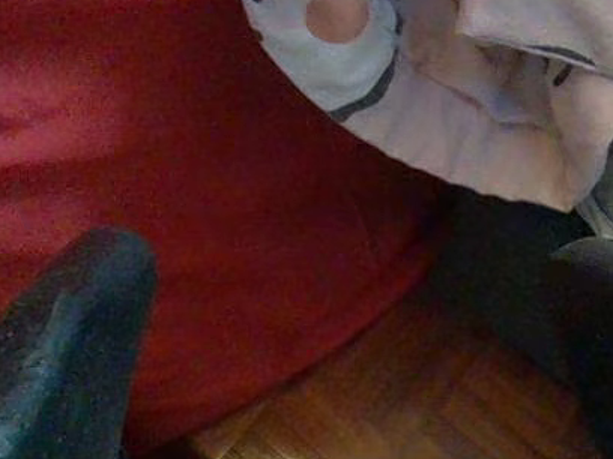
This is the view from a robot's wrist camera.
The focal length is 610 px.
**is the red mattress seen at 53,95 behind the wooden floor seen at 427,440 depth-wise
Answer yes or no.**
No

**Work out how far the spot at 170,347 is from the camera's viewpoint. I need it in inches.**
Estimated at 16.2 inches.

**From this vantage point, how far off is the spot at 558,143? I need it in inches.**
Roughly 11.3 inches from the viewpoint.

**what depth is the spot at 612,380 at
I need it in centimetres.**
About 8.4 centimetres from the camera.

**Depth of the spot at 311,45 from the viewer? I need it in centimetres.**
Approximately 24.4 centimetres.

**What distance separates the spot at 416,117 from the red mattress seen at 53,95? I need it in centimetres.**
Around 16.2 centimetres, point to point.

